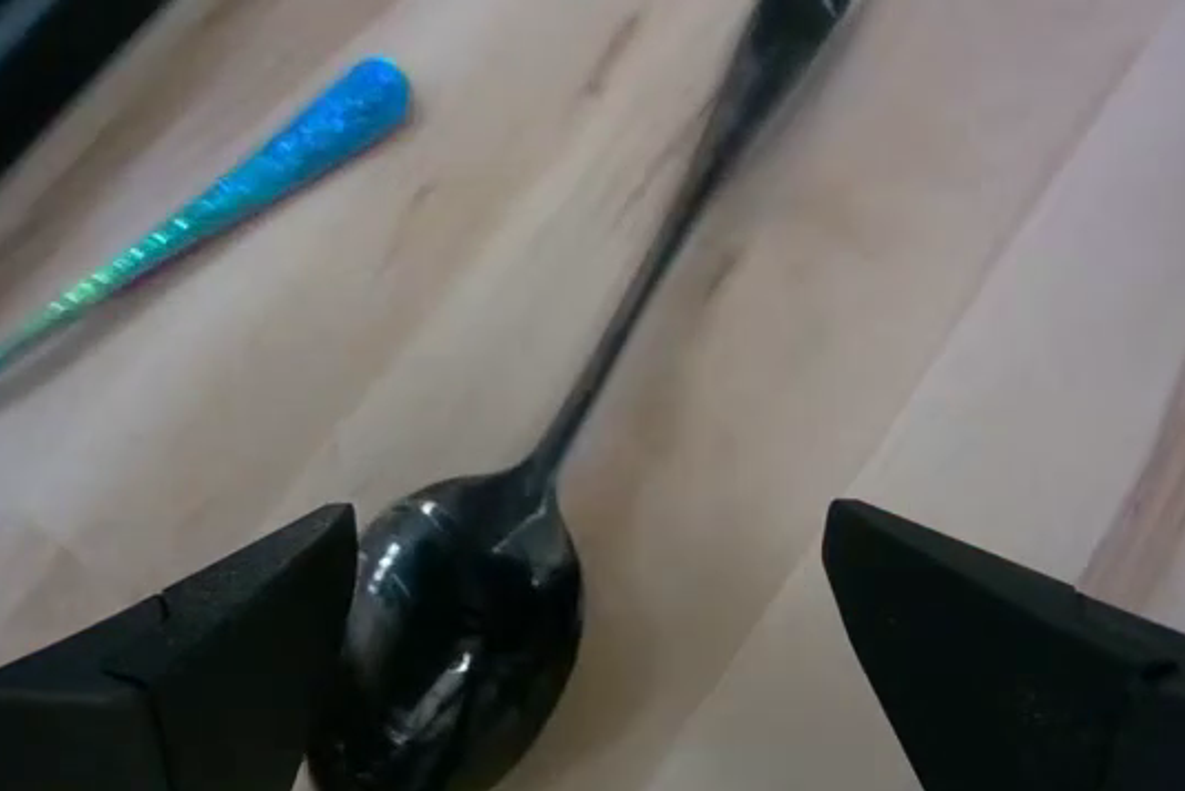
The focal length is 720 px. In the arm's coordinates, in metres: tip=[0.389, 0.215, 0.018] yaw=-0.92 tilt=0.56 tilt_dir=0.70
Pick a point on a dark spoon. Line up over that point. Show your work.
Dark spoon: at (475, 621)
Spot straight below the gripper: (586, 537)
Gap right in the image: about -0.020 m
Gap up in the image: about -0.014 m
Image right, in the arm's axes = (cos(yaw), sin(yaw)) = (cos(-0.92), sin(-0.92)) = (0.606, -0.796)
Image up, in the arm's axes = (-sin(yaw), cos(yaw)) = (0.796, 0.606)
Move = gap right * image right + gap up * image up = -0.020 * (0.606, -0.796) + (-0.014) * (0.796, 0.606) = (-0.023, 0.007) m
Target = tip + move = (0.389, 0.215) + (-0.023, 0.007) = (0.366, 0.222) m
Distance to move = sqrt((-0.023)^2 + 0.007^2) = 0.024 m
Lined up before the move (within 0.02 m)? 0.024 >= 0.02, so no
